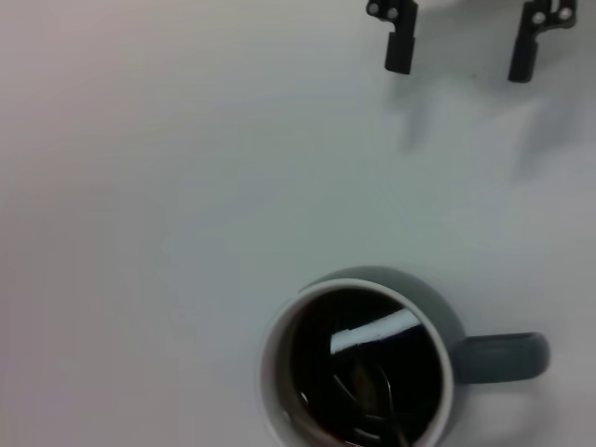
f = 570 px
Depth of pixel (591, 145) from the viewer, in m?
It's 0.252 m away.
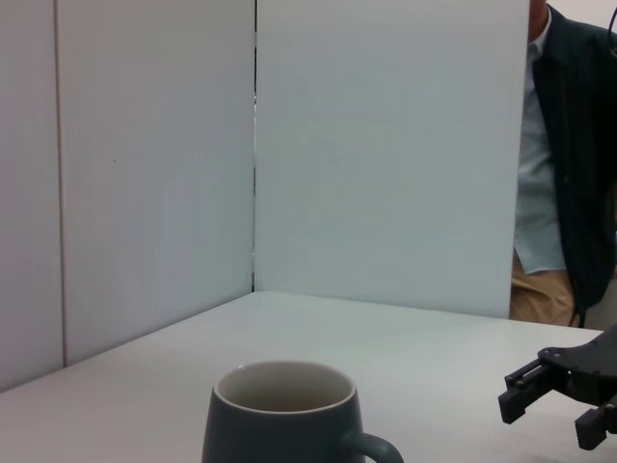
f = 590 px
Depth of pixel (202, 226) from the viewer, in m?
It's 0.815 m away.
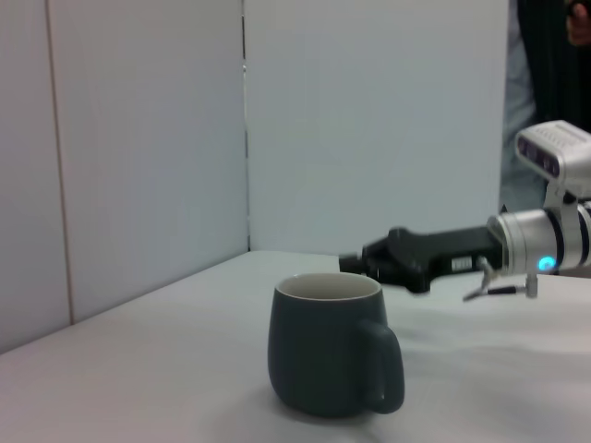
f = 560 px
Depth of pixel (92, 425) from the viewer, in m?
It's 0.400 m away.
